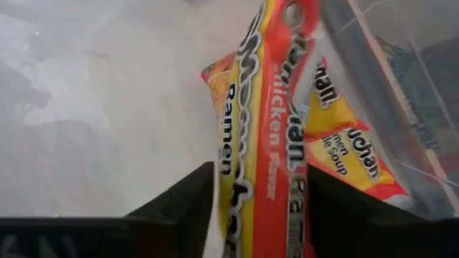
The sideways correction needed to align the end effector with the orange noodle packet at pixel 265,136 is 0.1 cm to the right.
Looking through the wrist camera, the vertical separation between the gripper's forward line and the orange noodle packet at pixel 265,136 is 2.8 cm up.
